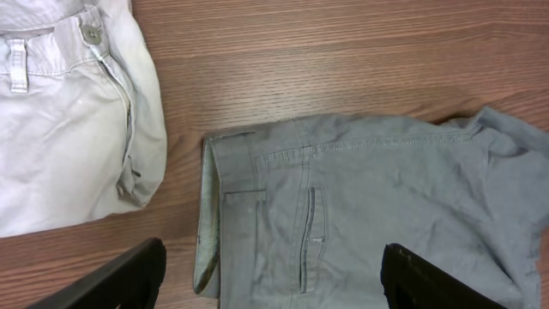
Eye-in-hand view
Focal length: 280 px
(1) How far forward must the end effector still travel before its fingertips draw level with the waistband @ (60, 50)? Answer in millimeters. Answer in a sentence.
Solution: Projected onto the approach axis, the distance from the fingertips to the waistband @ (60, 50) comes to 213 mm.
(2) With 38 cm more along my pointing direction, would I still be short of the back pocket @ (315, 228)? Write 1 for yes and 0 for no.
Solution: 0
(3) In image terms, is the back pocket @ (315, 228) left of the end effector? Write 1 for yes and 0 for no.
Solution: 0
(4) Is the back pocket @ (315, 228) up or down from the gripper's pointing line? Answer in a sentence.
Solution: In the gripper's own frame, the vertical direction toward the back pocket @ (315, 228) is down.
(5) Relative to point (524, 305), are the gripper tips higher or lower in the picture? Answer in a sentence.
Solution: In the picture, the gripper tips appear higher than point (524, 305).
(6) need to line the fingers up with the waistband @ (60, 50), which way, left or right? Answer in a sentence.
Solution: Measured against the claw, the waistband @ (60, 50) lies left.
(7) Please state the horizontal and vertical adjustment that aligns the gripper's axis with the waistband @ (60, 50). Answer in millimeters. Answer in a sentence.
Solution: To center the waistband @ (60, 50) on the tool axis, the gripper moves 208 mm left and 46 mm up.
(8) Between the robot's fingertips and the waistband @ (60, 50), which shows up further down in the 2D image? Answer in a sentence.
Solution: The robot's fingertips are further down in the 2D image.
